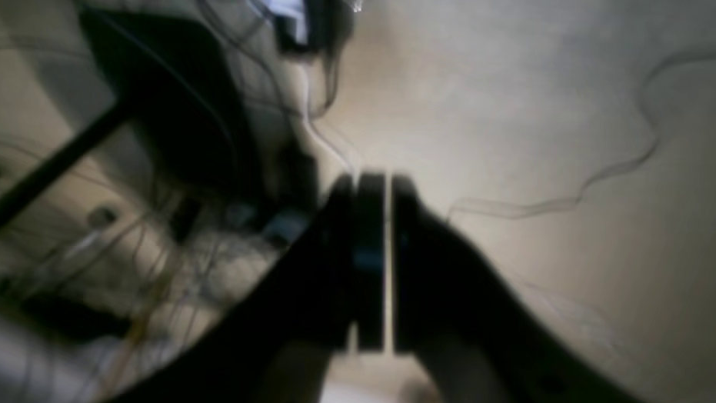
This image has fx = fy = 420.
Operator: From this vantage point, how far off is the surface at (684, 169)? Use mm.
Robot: Estimated at 186mm.
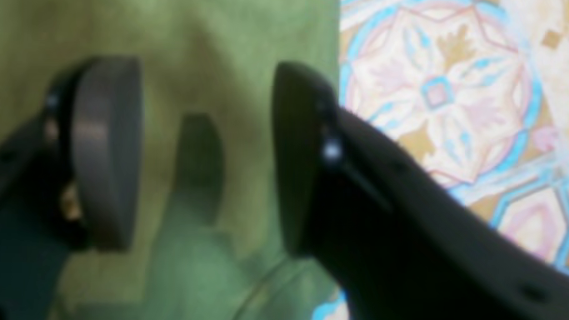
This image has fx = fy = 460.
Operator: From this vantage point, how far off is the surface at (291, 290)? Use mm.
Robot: Estimated at 207mm.
